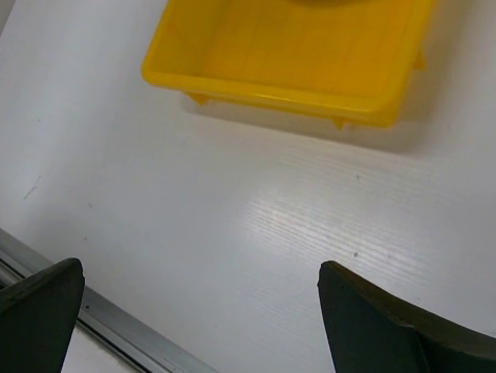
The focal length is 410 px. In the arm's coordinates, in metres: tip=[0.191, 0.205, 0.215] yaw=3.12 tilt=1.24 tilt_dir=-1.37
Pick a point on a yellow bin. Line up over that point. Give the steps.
Yellow bin: at (335, 56)
Spot straight below the gripper: (352, 309)
Gap right in the image ≈ 0.008 m, after correcting for the viewing angle (in raw pixels, the point is left of the landing spot)
Gap up in the image ≈ 0.218 m
Image right, in the arm's axes = (cos(yaw), sin(yaw)) = (cos(3.12), sin(3.12)) = (-1.000, 0.022)
Image up, in the arm's axes = (-sin(yaw), cos(yaw)) = (-0.022, -1.000)
Move = gap right * image right + gap up * image up = 0.008 * (-1.000, 0.022) + 0.218 * (-0.022, -1.000) = (-0.013, -0.218) m
Target = tip + move = (0.191, 0.205) + (-0.013, -0.218) = (0.178, -0.013) m
Distance to move = sqrt((-0.013)^2 + (-0.218)^2) = 0.218 m
Lined up to begin with (within 0.02 m)? 0.218 >= 0.02, so no
